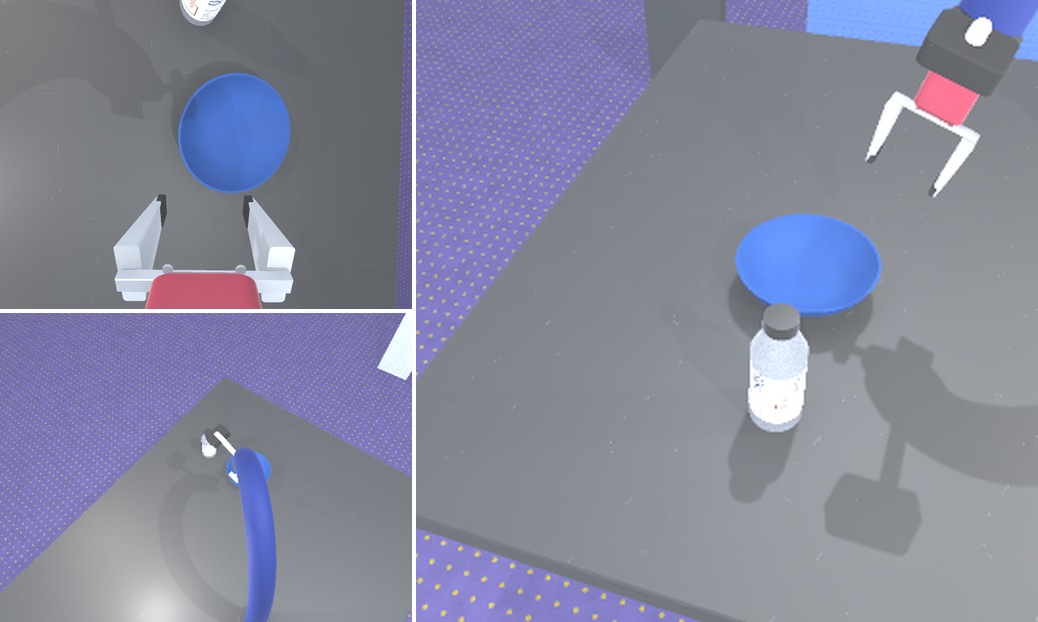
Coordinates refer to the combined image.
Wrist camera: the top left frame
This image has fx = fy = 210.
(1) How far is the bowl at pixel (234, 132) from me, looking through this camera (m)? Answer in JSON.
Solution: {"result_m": 0.314}
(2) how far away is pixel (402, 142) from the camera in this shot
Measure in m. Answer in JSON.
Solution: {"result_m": 1.579}
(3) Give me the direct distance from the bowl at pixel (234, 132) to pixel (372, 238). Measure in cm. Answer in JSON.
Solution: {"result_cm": 38.7}
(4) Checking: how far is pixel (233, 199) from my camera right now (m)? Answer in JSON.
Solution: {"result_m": 0.338}
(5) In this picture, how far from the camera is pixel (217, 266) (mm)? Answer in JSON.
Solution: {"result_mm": 354}
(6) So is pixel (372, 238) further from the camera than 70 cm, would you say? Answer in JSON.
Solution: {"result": false}
